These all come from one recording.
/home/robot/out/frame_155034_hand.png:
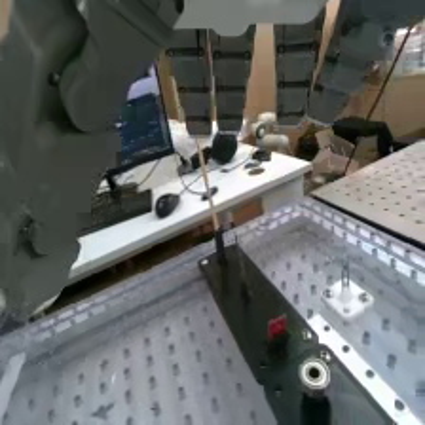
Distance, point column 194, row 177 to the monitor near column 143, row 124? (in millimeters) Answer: ~247 millimeters.
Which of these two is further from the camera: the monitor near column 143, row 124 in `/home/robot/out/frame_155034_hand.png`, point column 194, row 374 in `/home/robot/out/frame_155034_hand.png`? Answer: The monitor near column 143, row 124 in `/home/robot/out/frame_155034_hand.png`.
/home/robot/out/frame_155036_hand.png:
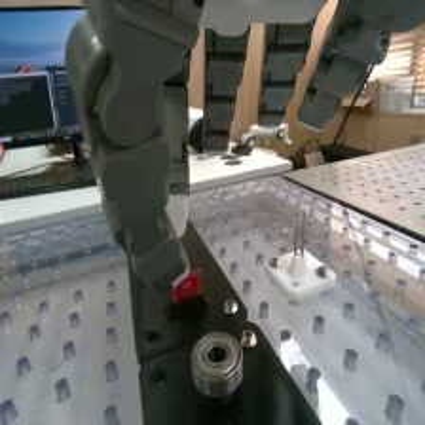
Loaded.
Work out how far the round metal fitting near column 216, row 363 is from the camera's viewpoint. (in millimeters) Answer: ~111 millimeters.
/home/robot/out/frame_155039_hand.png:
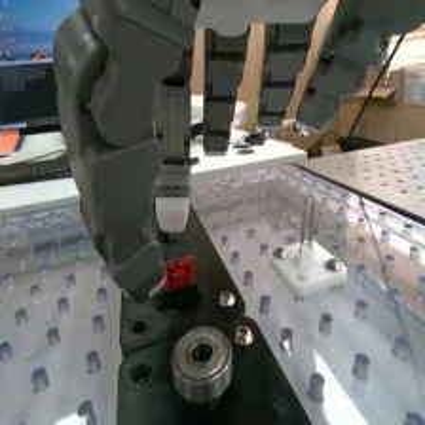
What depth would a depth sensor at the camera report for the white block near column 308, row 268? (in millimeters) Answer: ~169 millimeters.
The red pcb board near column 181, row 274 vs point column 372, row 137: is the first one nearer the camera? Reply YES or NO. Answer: YES.
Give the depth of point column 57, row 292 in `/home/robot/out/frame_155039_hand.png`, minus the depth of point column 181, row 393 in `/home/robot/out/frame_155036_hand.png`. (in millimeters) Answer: 63 millimeters.
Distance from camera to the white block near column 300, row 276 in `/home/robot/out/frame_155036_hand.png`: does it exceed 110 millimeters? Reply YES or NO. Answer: YES.
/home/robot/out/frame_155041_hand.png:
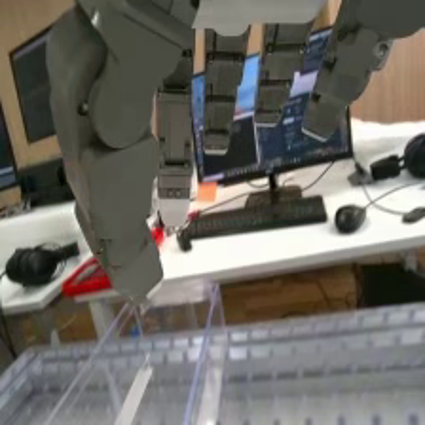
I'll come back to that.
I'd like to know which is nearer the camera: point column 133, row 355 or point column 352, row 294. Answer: Point column 133, row 355.
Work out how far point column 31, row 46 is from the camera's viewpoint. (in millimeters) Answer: ~1158 millimeters.
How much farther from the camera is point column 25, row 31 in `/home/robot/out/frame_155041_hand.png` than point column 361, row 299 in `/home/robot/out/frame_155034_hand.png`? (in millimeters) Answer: 2416 millimeters.
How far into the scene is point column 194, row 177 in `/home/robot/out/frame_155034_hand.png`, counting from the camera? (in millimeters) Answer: ~1015 millimeters.
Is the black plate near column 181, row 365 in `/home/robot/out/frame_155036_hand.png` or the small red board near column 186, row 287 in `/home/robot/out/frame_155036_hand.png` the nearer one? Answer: The black plate.
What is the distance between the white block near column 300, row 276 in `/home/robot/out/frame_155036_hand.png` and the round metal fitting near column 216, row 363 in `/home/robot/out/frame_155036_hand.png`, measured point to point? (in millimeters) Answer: ~98 millimeters.
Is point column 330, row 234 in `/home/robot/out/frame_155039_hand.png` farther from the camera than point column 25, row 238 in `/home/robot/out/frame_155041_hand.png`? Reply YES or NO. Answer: NO.
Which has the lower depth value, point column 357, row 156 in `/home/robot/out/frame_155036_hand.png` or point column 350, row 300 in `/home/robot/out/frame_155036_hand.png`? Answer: Point column 350, row 300 in `/home/robot/out/frame_155036_hand.png`.
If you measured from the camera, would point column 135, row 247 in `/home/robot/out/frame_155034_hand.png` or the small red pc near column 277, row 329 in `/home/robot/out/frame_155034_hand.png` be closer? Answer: The small red pc near column 277, row 329 in `/home/robot/out/frame_155034_hand.png`.
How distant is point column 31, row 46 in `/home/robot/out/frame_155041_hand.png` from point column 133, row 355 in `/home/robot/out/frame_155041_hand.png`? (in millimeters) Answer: ~1310 millimeters.
